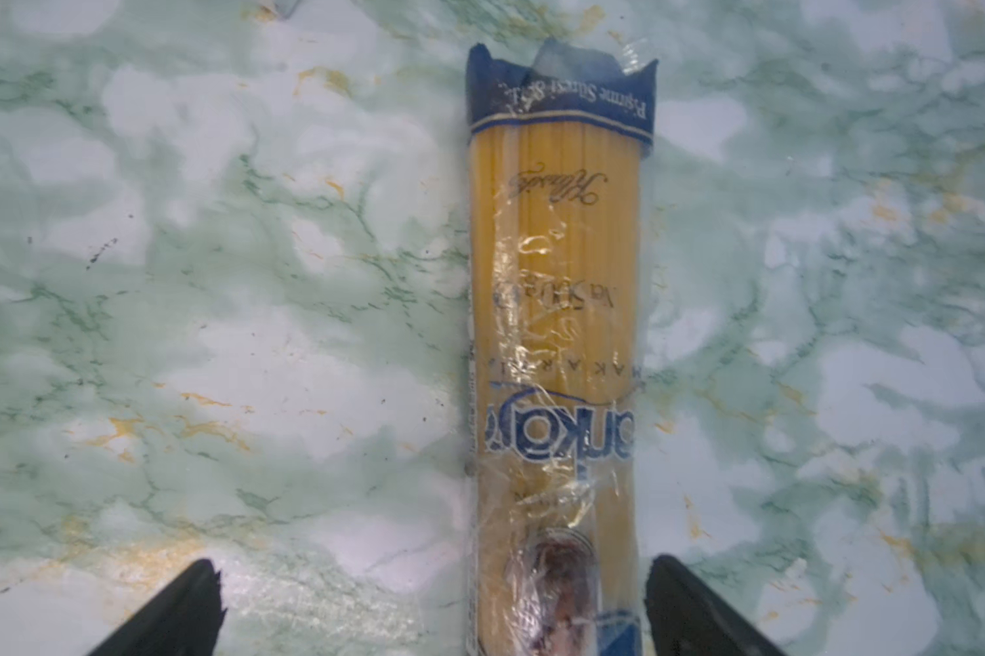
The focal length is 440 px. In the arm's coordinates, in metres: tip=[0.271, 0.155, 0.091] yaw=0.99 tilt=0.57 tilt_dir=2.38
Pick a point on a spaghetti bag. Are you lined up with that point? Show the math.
Spaghetti bag: at (561, 116)
Where the gripper would land: (400, 488)
Error right in the image ≈ 0.052 m
Error up in the image ≈ 0.126 m
Image right, in the arm's axes = (cos(yaw), sin(yaw)) = (cos(0.99), sin(0.99)) = (0.549, 0.836)
Image up, in the arm's axes = (-sin(yaw), cos(yaw)) = (-0.836, 0.549)
Move = error right * image right + error up * image up = 0.052 * (0.549, 0.836) + 0.126 * (-0.836, 0.549) = (-0.077, 0.113) m
Goal = tip + move = (0.271, 0.155) + (-0.077, 0.113) = (0.194, 0.268) m
Length of the move = sqrt((-0.077)^2 + 0.113^2) = 0.137 m
Lined up (within 0.02 m)? 0.137 >= 0.02, so no
